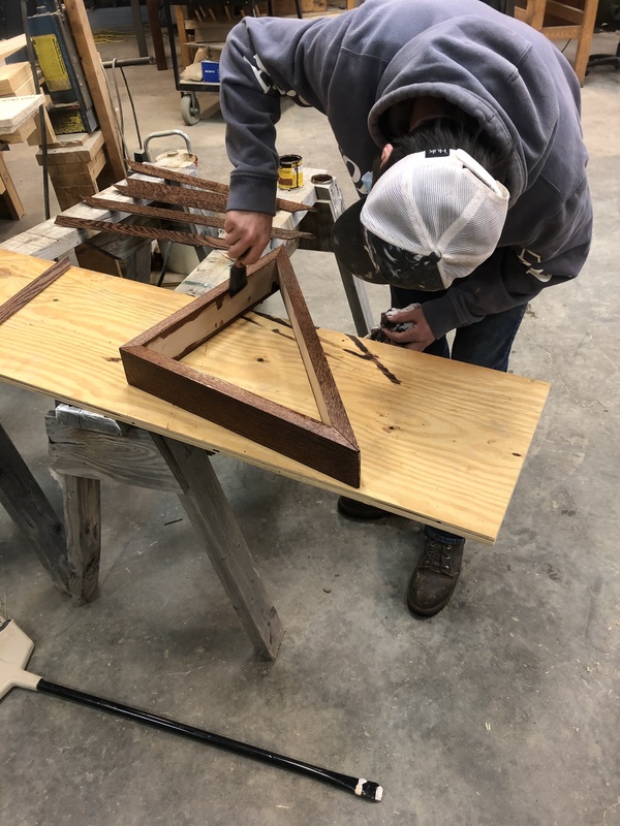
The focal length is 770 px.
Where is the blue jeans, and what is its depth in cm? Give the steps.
Position in the image: (470, 351)
Edge pixels: (456, 543), (470, 324)
Size in the image = sqrt((470 - 456)^2 + (543 - 324)^2) = 219 px
Physical size: about 52.4 cm
Depth = focal length * physical size / size in the image = 770 * 52.4 / 219 = 184.2 cm
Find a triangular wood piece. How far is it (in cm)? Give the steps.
Position in the image: (234, 400)
Edge pixels: (169, 317), (358, 451)
Size in the image = sqrt((358 - 169)^2 + (451 - 317)^2) = 232 px
Physical size: about 42.7 cm
Depth = focal length * physical size / size in the image = 770 * 42.7 / 232 = 141.7 cm
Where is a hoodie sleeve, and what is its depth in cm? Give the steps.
Position in the image: (259, 98)
Edge pixels: (245, 210), (278, 20)
Size in the image = sqrt((278 - 245)^2 + (210 - 20)^2) = 193 px
Physical size: about 40.5 cm
Depth = focal length * physical size / size in the image = 770 * 40.5 / 193 = 161.6 cm
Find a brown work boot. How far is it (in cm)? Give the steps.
Position in the image: (434, 577)
Edge pixels: (420, 615), (461, 539)
Size in the image = sqrt((461 - 420)^2 + (615 - 539)^2) = 86 px
Physical size: about 22.9 cm
Depth = focal length * physical size / size in the image = 770 * 22.9 / 86 = 205.0 cm
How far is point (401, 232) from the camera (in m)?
1.161
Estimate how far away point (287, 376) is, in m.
1.521
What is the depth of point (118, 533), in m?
2.286
